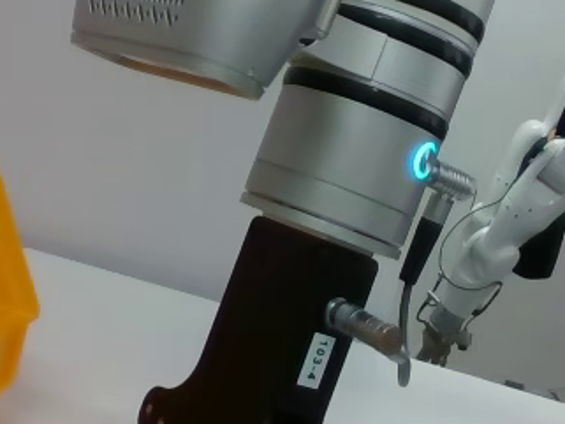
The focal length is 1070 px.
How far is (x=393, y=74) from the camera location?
35.4 centimetres

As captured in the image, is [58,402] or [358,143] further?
[58,402]

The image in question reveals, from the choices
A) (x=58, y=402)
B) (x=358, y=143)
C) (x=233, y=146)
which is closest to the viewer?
(x=358, y=143)

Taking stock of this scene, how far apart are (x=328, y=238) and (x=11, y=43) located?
528 millimetres

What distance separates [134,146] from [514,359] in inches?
75.92

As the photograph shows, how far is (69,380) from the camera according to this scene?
0.59 meters

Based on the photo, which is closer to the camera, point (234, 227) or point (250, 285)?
point (250, 285)

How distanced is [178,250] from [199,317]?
86mm

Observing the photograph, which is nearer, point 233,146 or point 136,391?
point 136,391

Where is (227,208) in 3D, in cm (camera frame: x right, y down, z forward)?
(-4.1, -0.3, 81.3)

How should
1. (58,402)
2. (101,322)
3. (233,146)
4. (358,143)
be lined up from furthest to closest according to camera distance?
(233,146)
(101,322)
(58,402)
(358,143)

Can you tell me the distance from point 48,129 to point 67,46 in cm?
6.5

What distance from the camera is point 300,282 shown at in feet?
1.16

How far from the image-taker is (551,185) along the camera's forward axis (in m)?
1.84

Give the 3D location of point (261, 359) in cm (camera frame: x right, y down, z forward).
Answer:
(-0.7, 4.9, 35.6)

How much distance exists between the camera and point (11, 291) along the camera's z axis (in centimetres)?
50.1

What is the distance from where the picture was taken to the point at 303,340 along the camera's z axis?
1.164 feet

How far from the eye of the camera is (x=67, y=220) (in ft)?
2.71

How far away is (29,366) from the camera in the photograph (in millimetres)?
596

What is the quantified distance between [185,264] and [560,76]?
5.937 feet

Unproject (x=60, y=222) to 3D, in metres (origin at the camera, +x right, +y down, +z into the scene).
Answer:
(-0.172, 0.008, 0.828)

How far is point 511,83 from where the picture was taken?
97.51 inches
